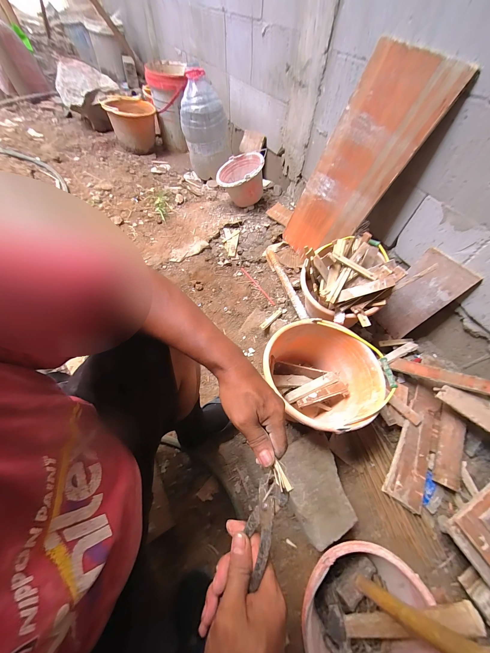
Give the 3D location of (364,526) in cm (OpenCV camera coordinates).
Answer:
(33.3, 55.6, 61.7)

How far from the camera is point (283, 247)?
3.633ft

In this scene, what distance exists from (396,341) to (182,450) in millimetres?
851

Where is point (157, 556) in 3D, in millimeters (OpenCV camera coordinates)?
(-222, 583, 563)

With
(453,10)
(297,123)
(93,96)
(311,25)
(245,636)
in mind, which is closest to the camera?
(245,636)

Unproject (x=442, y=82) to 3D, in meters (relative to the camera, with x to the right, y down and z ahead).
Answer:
(0.492, -0.608, 0.552)

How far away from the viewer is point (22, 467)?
189 mm

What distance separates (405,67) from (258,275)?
749mm

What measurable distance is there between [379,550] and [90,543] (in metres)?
0.55

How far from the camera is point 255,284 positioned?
1.02m

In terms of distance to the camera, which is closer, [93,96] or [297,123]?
[297,123]

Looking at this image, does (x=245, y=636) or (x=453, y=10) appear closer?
(x=245, y=636)

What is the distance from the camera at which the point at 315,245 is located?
97.9 cm

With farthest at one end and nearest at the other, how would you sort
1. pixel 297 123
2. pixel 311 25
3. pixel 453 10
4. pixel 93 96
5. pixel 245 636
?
pixel 93 96, pixel 297 123, pixel 311 25, pixel 453 10, pixel 245 636

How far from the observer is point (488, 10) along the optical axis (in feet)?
1.56

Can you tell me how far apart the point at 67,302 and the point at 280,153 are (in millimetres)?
1412

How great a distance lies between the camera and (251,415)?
0.25m

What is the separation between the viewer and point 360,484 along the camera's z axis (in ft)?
2.11

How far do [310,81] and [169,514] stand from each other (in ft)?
5.32

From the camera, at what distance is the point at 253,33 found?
1.07 meters

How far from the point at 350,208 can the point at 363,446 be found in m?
0.81

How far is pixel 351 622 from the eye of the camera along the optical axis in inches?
18.26

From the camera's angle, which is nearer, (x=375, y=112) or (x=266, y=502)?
(x=266, y=502)
